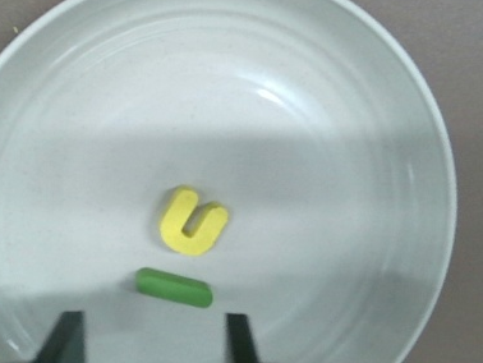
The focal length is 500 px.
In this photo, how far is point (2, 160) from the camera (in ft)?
0.562

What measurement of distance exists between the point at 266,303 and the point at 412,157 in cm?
8.6

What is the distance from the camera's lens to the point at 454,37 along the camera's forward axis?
0.222 meters

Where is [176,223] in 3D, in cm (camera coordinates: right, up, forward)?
(-2.6, -1.6, 19.2)

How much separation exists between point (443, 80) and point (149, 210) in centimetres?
14.1

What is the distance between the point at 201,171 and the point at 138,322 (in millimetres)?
69

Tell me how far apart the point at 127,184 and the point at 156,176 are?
1.2 centimetres

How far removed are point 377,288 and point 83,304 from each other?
0.125 metres

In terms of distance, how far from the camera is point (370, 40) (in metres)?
0.186

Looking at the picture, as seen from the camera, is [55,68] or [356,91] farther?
[356,91]

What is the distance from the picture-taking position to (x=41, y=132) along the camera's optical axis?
0.578ft

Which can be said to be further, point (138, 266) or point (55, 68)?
point (138, 266)

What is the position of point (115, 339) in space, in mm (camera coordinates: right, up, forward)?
(-53, -66, 204)

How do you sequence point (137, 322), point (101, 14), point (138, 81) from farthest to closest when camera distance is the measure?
1. point (137, 322)
2. point (138, 81)
3. point (101, 14)

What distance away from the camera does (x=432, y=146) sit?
0.203 meters

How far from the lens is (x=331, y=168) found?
0.696 ft

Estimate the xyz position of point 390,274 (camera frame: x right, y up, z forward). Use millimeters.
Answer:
(63, -40, 221)

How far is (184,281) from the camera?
0.204 meters

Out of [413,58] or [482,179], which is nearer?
[413,58]

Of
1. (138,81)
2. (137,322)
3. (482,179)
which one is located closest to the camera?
(138,81)

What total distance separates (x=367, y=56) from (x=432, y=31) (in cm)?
4.7

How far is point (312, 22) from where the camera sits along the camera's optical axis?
18.5 centimetres

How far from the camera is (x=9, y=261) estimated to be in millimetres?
182
